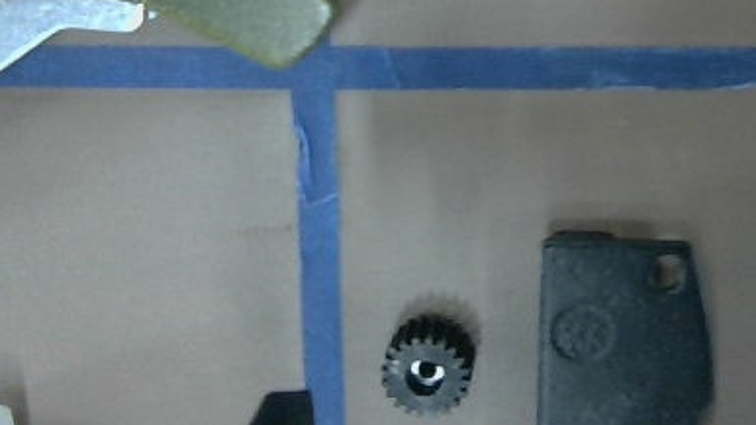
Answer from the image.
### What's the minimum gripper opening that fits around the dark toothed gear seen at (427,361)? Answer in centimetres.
2.0 cm.

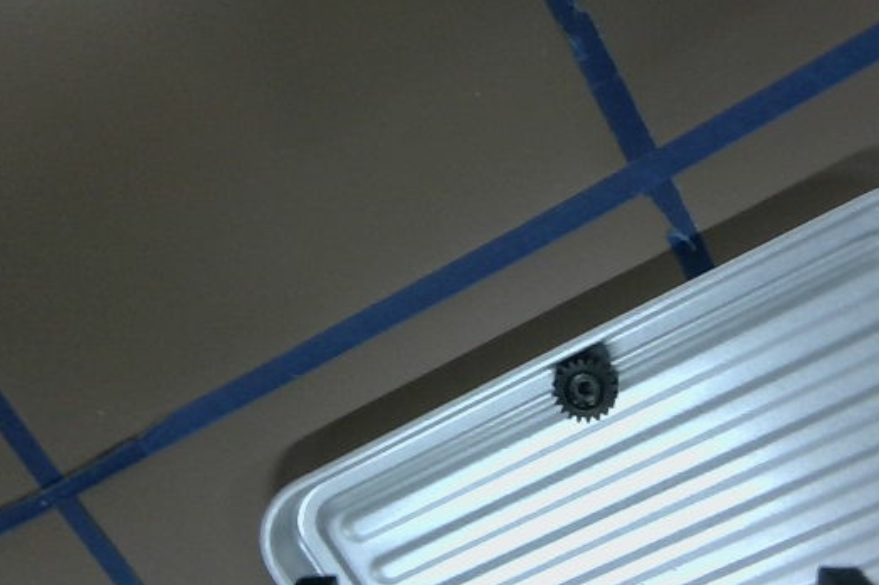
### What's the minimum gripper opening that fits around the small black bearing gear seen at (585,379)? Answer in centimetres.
2.0 cm.

